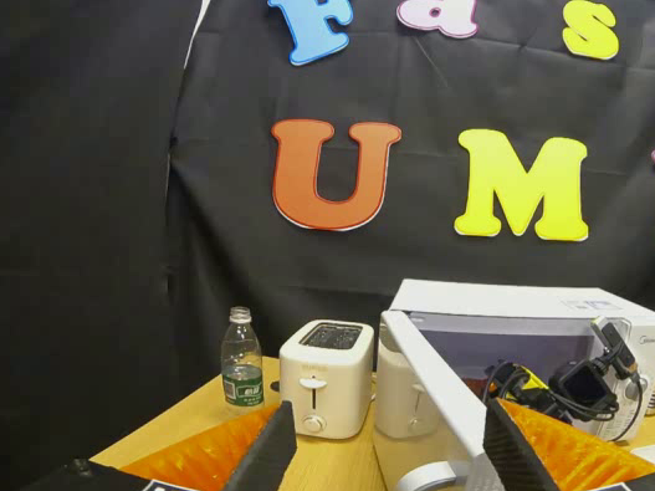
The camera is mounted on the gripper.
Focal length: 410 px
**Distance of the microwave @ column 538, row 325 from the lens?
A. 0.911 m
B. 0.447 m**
B

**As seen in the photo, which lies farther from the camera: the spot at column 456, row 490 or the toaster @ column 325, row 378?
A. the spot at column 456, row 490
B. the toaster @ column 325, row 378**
B

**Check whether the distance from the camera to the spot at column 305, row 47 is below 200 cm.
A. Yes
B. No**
A

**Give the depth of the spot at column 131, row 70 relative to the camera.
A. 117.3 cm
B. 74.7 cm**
B

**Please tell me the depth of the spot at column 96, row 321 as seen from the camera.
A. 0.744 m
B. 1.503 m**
A

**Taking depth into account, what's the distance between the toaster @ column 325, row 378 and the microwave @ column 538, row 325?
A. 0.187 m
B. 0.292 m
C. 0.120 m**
B

